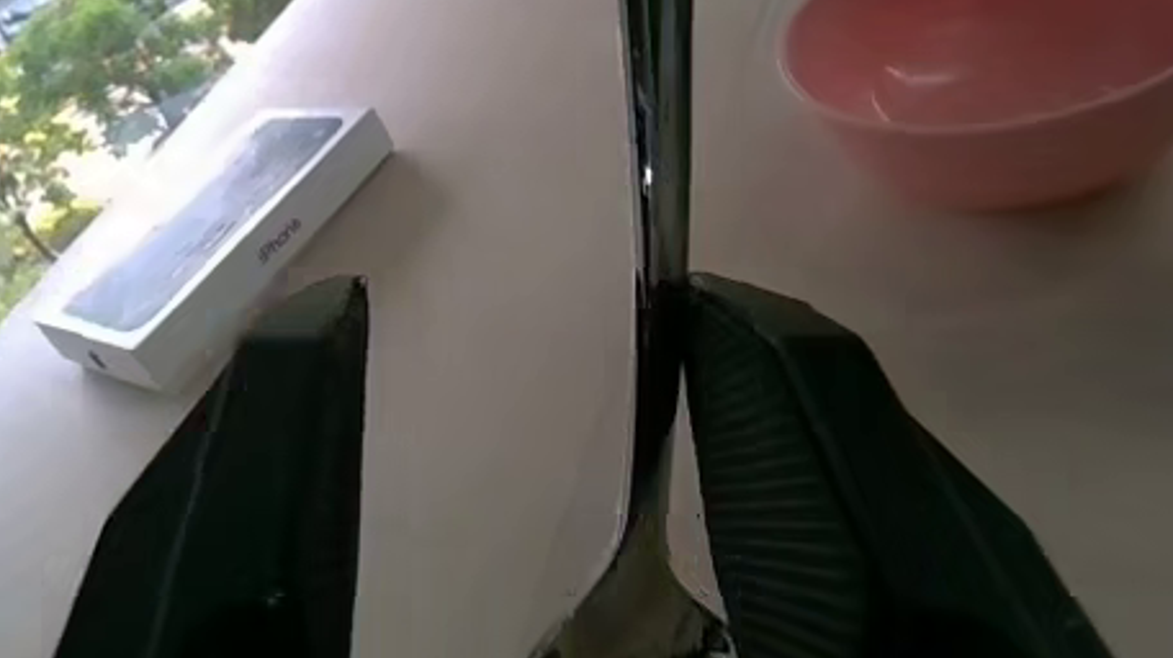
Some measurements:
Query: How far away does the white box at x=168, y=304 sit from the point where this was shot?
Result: ~43.2 centimeters.
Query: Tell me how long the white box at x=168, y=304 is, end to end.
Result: ~18.2 centimeters.
